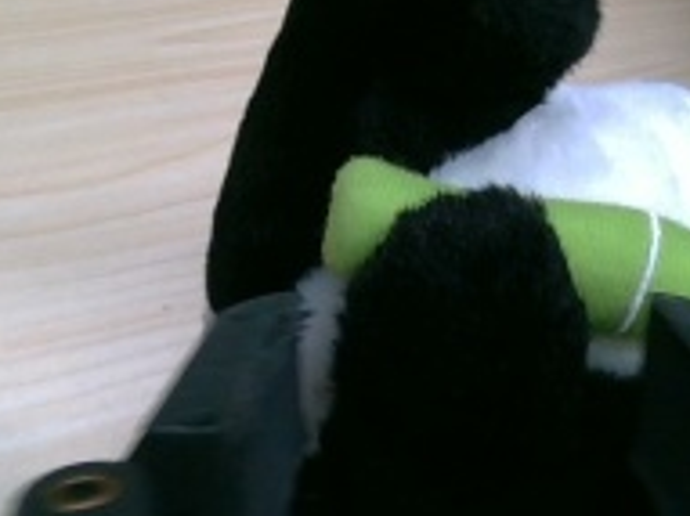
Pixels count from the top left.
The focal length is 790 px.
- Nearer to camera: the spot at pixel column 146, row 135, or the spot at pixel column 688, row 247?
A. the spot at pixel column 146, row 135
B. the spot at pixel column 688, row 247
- B. the spot at pixel column 688, row 247
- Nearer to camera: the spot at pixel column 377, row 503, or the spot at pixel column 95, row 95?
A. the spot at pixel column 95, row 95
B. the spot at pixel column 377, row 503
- B. the spot at pixel column 377, row 503
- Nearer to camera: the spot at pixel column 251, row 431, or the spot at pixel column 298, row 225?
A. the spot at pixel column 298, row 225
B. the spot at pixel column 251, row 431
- B. the spot at pixel column 251, row 431
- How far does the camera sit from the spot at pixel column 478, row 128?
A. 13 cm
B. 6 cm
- A. 13 cm
